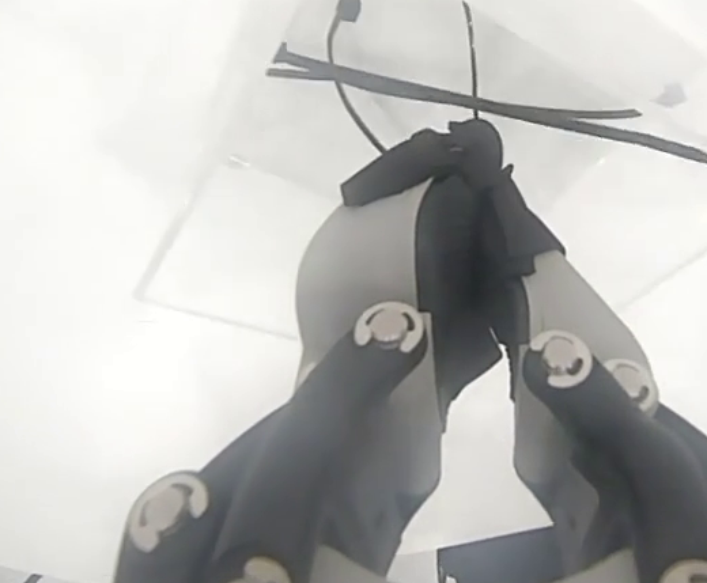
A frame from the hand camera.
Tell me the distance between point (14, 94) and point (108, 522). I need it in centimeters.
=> 30.3 centimeters
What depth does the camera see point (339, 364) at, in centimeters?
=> 9.0 centimeters
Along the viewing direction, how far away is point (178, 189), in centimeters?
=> 17.5 centimeters
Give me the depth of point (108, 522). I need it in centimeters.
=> 40.0 centimeters
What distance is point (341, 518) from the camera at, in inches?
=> 3.2 inches
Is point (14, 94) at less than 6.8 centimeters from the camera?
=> no
